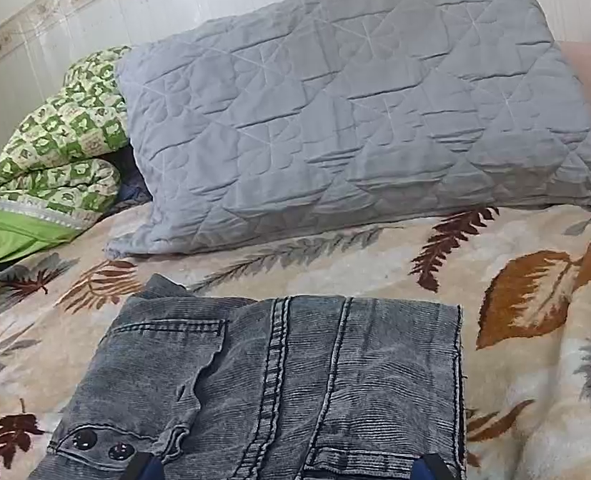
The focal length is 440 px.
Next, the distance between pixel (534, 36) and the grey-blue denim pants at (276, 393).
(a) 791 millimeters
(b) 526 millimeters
(b)
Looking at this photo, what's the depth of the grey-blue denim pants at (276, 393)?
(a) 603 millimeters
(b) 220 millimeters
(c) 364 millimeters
(b)
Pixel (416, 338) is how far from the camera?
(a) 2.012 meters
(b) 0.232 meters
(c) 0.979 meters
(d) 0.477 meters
(b)
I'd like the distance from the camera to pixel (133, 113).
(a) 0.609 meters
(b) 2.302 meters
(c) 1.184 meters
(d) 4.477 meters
(a)
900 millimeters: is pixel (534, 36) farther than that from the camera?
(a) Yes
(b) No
(b)
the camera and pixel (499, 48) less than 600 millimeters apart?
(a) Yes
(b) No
(a)
